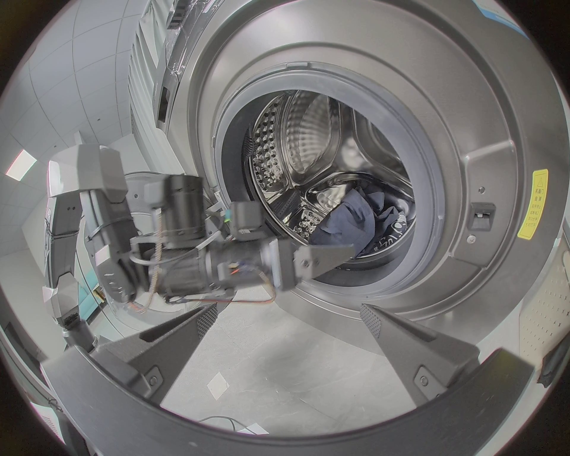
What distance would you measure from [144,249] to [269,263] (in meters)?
0.12

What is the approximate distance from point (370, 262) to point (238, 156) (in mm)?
294

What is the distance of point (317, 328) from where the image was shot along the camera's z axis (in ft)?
1.57

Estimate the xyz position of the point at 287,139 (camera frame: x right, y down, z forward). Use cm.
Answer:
(0.7, -28.7, 46.0)

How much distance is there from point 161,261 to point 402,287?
255mm

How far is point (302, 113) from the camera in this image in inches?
15.38

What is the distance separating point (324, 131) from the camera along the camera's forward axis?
1.225 ft

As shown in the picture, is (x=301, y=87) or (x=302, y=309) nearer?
(x=301, y=87)

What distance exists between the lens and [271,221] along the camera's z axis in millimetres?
361

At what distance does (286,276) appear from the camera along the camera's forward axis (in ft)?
0.44

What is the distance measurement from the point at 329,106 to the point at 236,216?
1.225 ft

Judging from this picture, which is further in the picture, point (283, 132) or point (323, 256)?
point (283, 132)

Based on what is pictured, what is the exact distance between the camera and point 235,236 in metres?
0.16

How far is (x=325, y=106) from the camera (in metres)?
0.33

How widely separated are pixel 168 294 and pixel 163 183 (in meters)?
0.10

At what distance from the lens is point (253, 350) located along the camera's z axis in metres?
0.49

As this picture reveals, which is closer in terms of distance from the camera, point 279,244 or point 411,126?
point 411,126

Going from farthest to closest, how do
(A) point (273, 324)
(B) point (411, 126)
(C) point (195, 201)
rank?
(A) point (273, 324)
(C) point (195, 201)
(B) point (411, 126)

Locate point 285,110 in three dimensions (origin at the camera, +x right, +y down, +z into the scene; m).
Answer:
(0.000, -0.350, 0.393)

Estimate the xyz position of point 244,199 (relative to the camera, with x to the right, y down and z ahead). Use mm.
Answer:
(-86, -59, 314)

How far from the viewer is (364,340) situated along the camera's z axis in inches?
12.26

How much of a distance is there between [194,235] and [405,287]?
0.24 metres

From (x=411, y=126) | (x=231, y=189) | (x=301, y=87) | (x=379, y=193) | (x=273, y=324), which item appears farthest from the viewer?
(x=273, y=324)
